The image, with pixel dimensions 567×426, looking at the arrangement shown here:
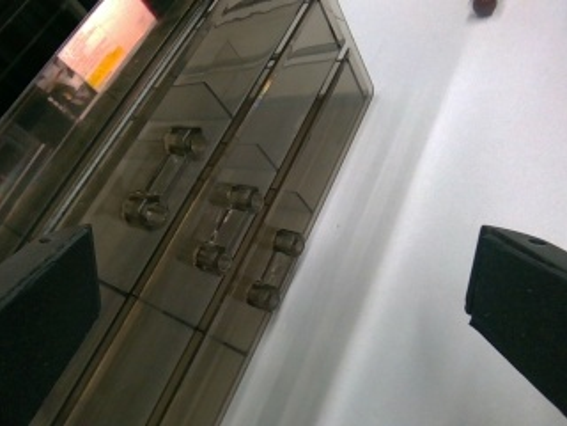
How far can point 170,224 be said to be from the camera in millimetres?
127

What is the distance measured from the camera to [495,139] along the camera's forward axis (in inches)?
6.73

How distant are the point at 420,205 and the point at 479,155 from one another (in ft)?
0.105

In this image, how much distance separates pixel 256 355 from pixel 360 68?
15.0cm

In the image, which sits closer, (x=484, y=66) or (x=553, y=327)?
(x=553, y=327)

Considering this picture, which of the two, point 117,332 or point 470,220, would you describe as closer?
point 117,332

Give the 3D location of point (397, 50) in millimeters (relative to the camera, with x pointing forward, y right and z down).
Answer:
(229, 66, -94)

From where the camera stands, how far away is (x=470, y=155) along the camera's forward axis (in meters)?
0.172

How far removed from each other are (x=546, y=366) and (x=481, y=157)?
114 millimetres

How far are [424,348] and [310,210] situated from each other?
7.7 centimetres

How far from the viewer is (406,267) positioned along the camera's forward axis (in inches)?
6.28

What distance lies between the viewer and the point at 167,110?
119mm

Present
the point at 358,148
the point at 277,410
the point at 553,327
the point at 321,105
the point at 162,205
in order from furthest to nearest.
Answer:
the point at 358,148 → the point at 321,105 → the point at 277,410 → the point at 162,205 → the point at 553,327

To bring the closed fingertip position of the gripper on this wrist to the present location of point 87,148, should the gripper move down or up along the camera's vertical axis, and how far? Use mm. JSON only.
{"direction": "up", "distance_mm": 27}

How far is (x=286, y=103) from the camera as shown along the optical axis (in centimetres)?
16.3

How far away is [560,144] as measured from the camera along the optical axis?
0.516 ft

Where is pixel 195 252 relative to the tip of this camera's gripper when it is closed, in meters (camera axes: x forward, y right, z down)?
(0.022, -0.031, 0.007)

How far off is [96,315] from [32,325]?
0.023 metres

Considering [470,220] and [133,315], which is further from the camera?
[470,220]

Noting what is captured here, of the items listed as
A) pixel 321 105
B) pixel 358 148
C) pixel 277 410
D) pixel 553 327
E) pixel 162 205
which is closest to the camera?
pixel 553 327

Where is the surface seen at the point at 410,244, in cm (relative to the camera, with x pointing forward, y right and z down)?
(16.4, 5.2, 1.3)

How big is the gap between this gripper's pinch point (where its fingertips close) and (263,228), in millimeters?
48

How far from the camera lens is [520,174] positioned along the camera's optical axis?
0.158 m

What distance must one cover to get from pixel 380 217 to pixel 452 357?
0.064 m

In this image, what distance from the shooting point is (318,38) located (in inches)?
6.78

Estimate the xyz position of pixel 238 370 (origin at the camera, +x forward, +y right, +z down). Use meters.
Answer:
(0.163, -0.020, 0.067)

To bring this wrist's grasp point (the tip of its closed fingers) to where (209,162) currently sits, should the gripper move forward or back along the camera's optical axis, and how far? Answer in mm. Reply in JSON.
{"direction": "forward", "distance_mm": 22}
